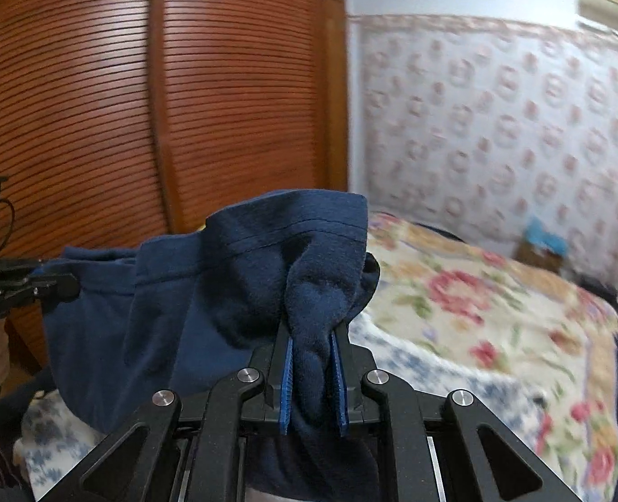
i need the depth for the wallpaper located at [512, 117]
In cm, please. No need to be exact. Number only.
123
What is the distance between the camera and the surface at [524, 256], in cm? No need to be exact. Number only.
127
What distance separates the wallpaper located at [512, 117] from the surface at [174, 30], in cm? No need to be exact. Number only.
179
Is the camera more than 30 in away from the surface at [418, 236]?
yes
